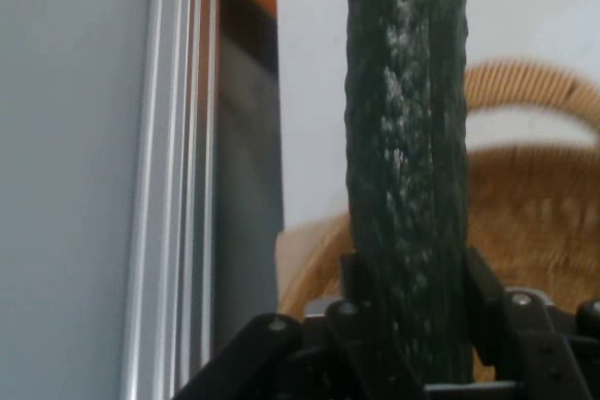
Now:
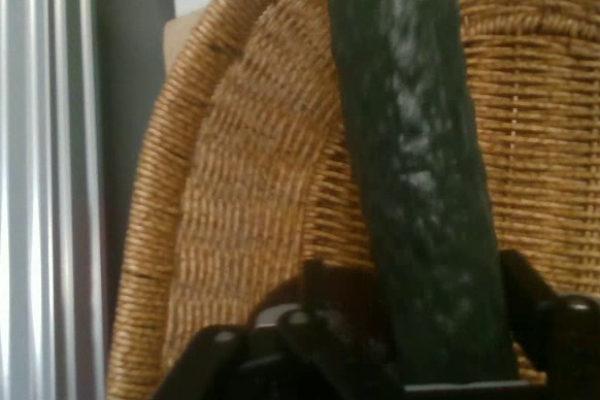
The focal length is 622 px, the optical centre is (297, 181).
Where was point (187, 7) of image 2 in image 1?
[294, 223]
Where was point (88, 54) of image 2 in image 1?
[208, 239]
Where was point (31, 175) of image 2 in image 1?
[157, 340]
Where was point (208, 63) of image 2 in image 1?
[314, 284]
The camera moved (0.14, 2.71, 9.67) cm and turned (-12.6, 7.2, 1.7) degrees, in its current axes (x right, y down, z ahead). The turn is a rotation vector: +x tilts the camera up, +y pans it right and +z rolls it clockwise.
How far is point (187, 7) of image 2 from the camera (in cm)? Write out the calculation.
Same point in image 1: (294, 223)
Lens distortion: small
With the camera's turn undone = (294, 223) rotated by (12.6, -7.2, -1.7) degrees = (214, 86)
Parallax in y = 86 - 7 = 79 px
Pixels from centre = 86 - 181 = -95 px
Depth = (focal length × move down - pixels from centre × move ahead) / parallax = (622 × 2.71 - (-95) × 9.67) / 79 = (1685.62 - (-918.65)) / 79 = 2604.27 / 79 = 33.0 cm
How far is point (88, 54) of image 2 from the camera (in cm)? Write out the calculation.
Same point in image 1: (208, 239)
Lens distortion: small
With the camera's turn undone = (208, 239) rotated by (12.6, -7.2, -1.7) degrees = (125, 105)
Parallax in y = 105 - 54 = 51 px
Pixels from centre = 105 - 181 = -76 px
Depth = (focal length × move down - pixels from centre × move ahead) / parallax = (622 × 2.71 - (-76) × 9.67) / 51 = (1685.62 - (-734.92)) / 51 = 2420.54 / 51 = 47.5 cm
